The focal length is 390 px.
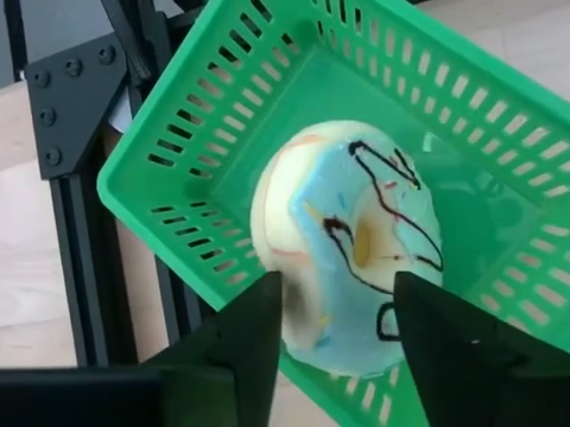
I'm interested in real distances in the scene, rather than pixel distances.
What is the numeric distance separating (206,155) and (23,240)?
5.07 inches

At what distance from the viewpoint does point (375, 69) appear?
0.513 feet

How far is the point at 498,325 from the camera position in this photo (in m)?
0.07

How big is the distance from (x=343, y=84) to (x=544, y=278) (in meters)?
0.11

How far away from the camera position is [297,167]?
0.353 ft

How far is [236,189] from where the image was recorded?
0.19 meters

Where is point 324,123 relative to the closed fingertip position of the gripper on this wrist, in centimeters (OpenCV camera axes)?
(-0.2, -4.8, 1.2)

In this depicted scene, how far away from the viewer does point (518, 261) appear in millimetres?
149

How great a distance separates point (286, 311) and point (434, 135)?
4.05 inches

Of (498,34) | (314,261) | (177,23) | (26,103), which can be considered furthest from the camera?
(26,103)

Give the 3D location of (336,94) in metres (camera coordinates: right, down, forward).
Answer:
(0.023, -0.054, 0.173)

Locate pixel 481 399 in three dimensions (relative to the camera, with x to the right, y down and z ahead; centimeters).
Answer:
(3.3, 3.1, 6.3)

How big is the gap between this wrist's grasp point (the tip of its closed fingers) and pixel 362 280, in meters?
0.008

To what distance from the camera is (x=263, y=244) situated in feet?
0.37

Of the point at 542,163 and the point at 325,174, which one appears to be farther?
the point at 542,163

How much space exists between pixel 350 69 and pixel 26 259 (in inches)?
7.98

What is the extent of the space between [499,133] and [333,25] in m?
0.07

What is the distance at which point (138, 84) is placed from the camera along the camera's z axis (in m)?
0.18

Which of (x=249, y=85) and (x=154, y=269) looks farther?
(x=154, y=269)

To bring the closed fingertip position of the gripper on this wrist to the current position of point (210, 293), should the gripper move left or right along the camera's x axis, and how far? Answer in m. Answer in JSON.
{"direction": "left", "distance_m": 0.040}

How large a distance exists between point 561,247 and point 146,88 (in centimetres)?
18.7

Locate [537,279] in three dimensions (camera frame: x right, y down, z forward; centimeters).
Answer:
(9.1, 2.4, 13.3)

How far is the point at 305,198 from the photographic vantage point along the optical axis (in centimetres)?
10.4

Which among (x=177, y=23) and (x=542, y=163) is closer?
(x=542, y=163)

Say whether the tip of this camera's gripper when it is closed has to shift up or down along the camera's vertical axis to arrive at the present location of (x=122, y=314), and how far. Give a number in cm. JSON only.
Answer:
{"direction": "down", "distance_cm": 3.4}

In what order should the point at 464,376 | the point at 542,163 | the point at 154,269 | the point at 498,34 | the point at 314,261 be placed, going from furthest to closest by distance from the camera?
the point at 154,269 → the point at 498,34 → the point at 542,163 → the point at 314,261 → the point at 464,376

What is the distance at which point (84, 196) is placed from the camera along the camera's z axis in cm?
19.9
